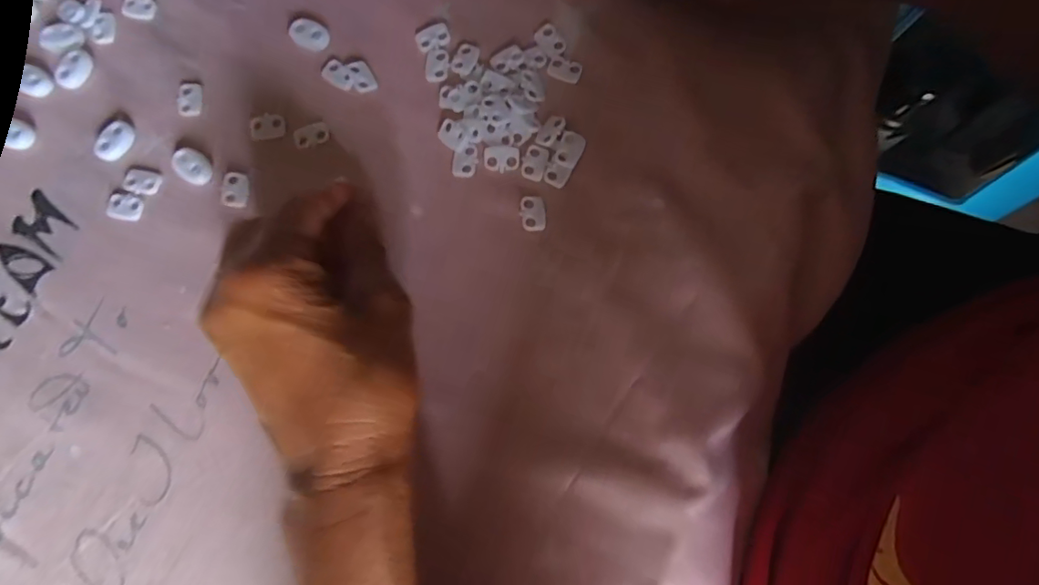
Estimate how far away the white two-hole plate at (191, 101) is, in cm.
29.2
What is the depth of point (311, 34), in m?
0.294
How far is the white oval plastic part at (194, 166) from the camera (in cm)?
28.2
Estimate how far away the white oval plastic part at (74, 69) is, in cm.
29.8
